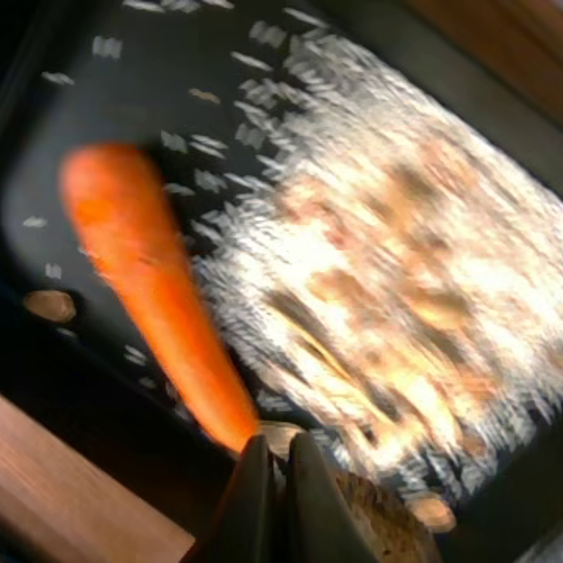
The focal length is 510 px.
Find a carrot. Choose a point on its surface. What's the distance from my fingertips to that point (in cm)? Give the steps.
Where the fingertips would meet: pixel (282, 462), depth ~ 9.5 cm
Carrot: pixel (121, 216), depth ~ 17.4 cm
Forward = object depth - fingertip depth = 17.4 - 9.5 = 7.9 cm
Right of the fingertips ~ -5.6 cm
Down from the fingertips ~ -5.6 cm
Distance = sqrt(forward**2 + right**2 + down**2) = sqrt(7.9**2 + (-5.6)**2 + (-5.6)**2) = 11.2 cm
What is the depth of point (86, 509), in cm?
24.8
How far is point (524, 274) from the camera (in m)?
0.182
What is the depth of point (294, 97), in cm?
18.5
